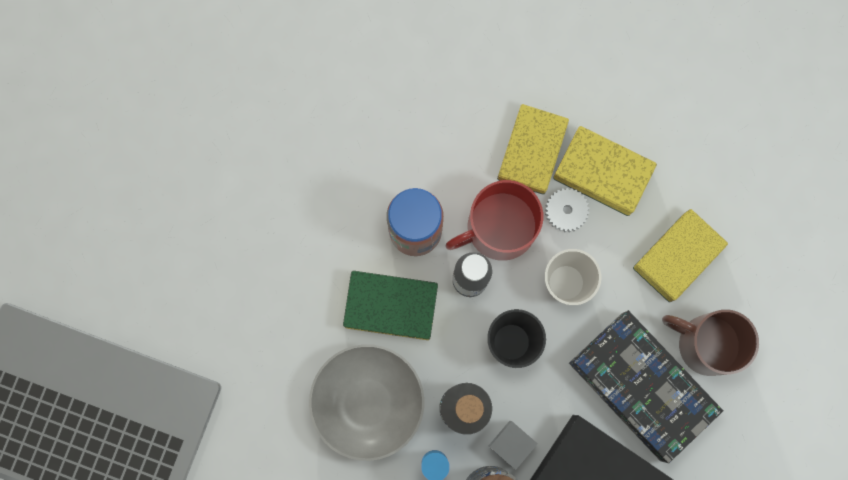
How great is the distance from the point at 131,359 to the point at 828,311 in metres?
0.895

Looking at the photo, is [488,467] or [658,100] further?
[658,100]

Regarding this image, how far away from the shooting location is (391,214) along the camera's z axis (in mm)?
1471

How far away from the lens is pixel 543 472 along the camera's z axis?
4.944 feet

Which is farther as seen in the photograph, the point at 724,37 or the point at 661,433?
the point at 724,37

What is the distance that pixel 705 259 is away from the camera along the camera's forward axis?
156.9 centimetres

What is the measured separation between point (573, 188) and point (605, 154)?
2.46 inches

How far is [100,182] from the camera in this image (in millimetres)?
1618

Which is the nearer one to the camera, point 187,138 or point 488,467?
point 488,467

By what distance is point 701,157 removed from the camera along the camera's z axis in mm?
1624

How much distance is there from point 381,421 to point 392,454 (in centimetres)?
4.4

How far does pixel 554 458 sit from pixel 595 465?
5.0cm

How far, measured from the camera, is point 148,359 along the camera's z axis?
157.6 centimetres

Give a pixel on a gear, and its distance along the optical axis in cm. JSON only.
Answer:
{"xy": [575, 207], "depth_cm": 160.1}

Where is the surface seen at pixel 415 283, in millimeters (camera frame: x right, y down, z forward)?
(-11, 55, 1569)

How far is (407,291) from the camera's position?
5.143 feet

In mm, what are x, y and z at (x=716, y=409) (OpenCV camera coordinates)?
(359, 208, 1524)

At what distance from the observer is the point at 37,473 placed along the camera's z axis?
5.106 ft
